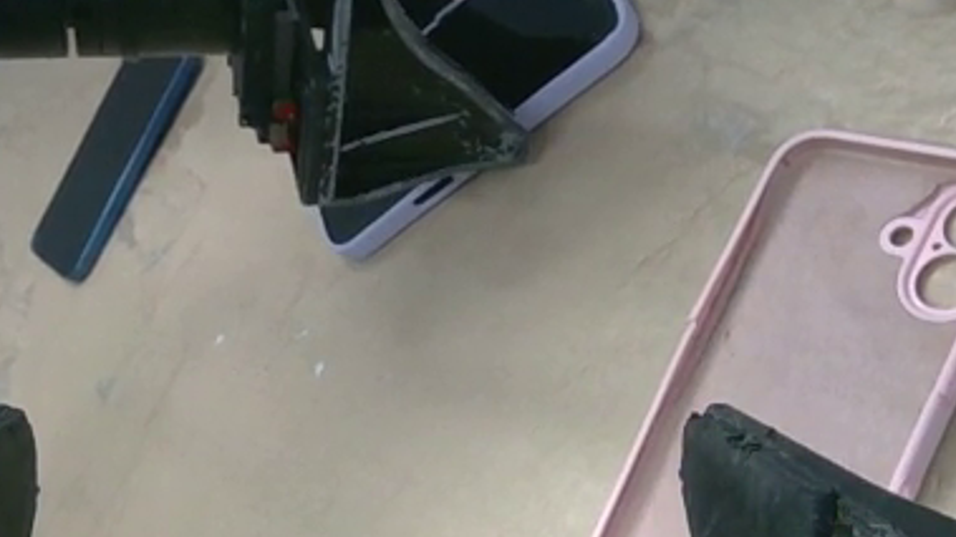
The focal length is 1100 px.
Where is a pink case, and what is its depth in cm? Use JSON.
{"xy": [828, 339], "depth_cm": 30.4}
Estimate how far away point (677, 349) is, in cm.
32.4
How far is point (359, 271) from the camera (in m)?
0.450
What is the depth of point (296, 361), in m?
0.456
